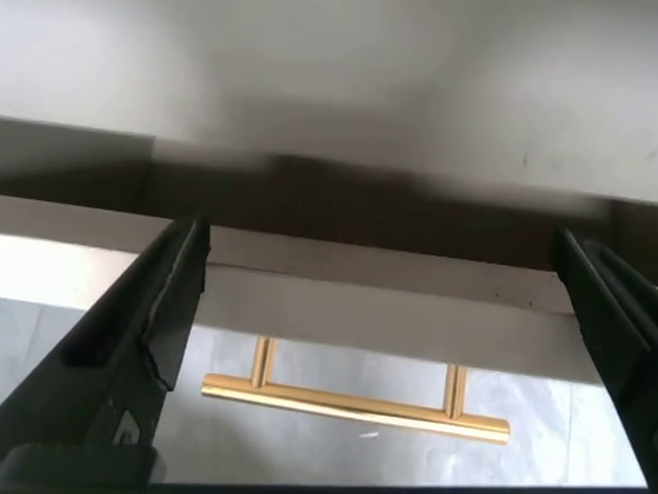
Distance of point x=66, y=284 from the lens?
Options: 22 centimetres | 13 centimetres
-> 13 centimetres
camera to point x=74, y=284 distance pls
Options: 13 centimetres | 20 centimetres
-> 13 centimetres
Camera distance of point x=98, y=273?
Options: 22 centimetres | 38 centimetres | 13 centimetres | 64 centimetres
-> 13 centimetres
Tell me how far into the scene point x=96, y=264 sits, measured from the camera.
Options: 22 centimetres | 61 centimetres | 13 centimetres | 37 centimetres
-> 13 centimetres
